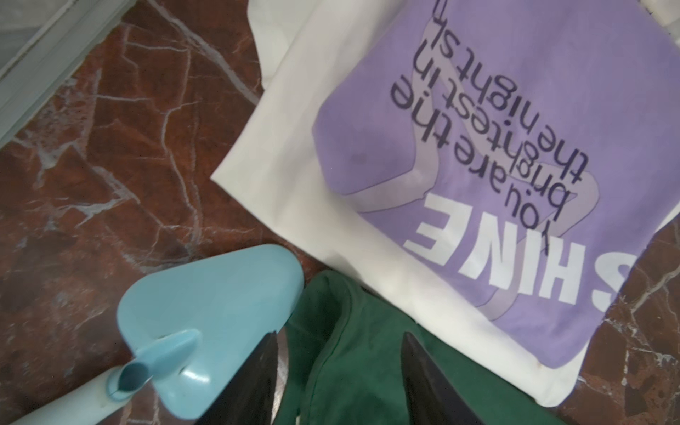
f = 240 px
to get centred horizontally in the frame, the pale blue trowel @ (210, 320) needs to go right.
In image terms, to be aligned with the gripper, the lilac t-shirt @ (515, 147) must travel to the left.
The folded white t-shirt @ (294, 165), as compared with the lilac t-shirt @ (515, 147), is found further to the left in the image.
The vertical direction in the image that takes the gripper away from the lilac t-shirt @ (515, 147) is down.
